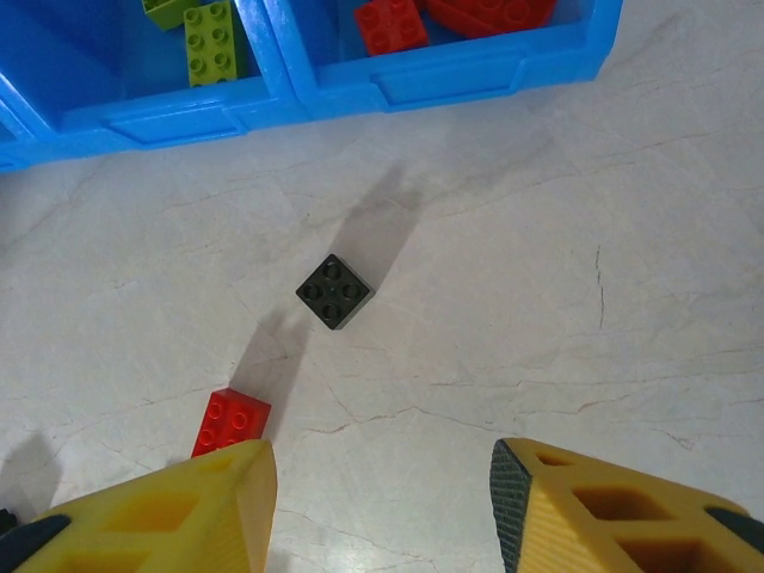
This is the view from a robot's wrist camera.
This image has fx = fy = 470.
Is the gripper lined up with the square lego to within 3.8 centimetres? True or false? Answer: False.
